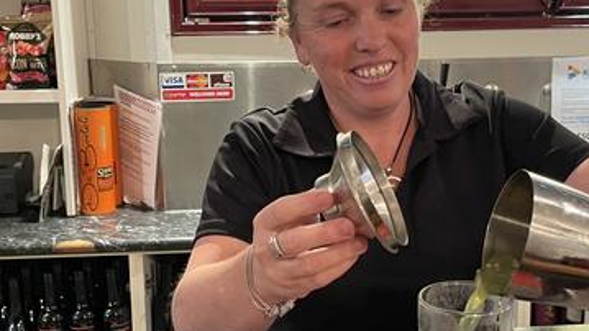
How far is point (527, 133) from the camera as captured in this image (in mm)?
1488

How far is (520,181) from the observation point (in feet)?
2.66

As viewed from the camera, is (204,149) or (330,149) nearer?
(330,149)

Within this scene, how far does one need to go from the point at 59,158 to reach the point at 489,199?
4.68ft

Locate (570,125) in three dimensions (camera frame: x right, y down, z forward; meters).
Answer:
(0.83, -0.12, 2.48)

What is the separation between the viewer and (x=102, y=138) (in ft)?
7.88

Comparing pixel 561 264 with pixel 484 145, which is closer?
pixel 561 264

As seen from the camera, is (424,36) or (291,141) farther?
(424,36)

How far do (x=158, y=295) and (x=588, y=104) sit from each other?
4.51 feet

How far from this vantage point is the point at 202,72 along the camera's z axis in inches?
94.3

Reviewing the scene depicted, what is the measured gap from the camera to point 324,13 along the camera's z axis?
1365 mm

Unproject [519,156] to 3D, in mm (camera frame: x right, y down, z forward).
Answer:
(406, -16, 1489)

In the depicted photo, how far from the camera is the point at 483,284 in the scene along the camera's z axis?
830 millimetres

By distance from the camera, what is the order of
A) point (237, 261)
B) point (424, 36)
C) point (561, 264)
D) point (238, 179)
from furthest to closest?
point (424, 36) → point (238, 179) → point (237, 261) → point (561, 264)

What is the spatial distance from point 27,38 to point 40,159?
0.45 m

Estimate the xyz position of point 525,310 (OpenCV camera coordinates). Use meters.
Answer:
(0.62, 0.39, 2.21)

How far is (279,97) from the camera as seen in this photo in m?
2.44

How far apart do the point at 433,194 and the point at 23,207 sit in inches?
57.8

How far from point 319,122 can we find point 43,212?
1225 millimetres

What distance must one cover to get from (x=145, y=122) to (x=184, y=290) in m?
1.36

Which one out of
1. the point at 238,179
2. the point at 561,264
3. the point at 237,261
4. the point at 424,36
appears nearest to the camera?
the point at 561,264

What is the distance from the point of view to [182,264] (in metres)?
2.40

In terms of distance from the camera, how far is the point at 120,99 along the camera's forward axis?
252 cm
